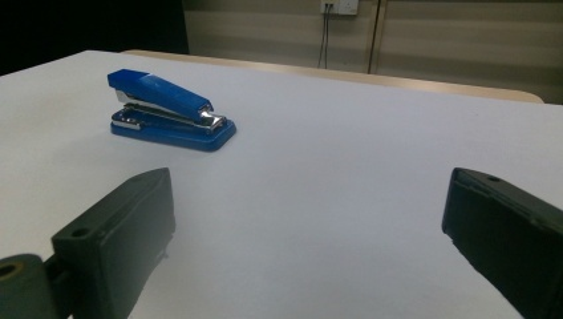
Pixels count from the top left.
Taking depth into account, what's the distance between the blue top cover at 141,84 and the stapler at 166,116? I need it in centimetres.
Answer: 3.8 centimetres
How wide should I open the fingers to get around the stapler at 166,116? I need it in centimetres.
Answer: 5.7 centimetres
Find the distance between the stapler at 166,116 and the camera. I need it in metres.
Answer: 0.285 metres
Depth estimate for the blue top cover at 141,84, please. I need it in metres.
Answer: 0.277 metres
